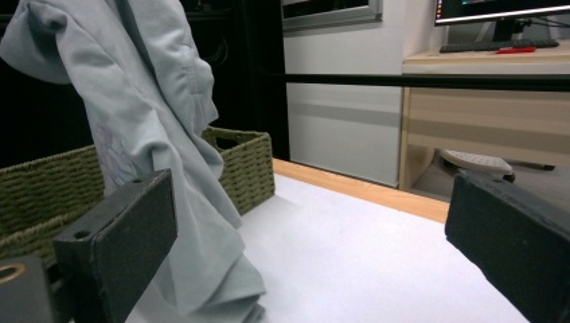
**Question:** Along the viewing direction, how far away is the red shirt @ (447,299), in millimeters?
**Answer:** not in this picture

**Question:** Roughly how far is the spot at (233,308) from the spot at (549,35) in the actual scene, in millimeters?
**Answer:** 2055mm

